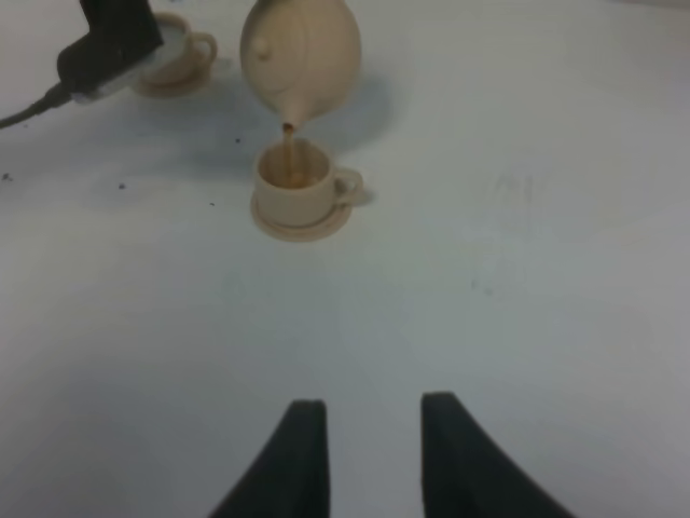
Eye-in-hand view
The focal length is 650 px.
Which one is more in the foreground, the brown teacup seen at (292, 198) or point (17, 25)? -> The brown teacup seen at (292, 198) is closer to the camera.
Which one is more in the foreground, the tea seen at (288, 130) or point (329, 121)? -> The tea seen at (288, 130) is closer to the camera.
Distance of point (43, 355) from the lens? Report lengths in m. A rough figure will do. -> It's roughly 0.40 m from the lens.
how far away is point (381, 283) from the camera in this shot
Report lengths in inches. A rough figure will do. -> The depth is 17 in.
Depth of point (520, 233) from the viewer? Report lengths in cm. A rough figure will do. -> It's 46 cm away.
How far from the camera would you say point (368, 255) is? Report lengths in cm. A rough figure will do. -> About 45 cm from the camera.
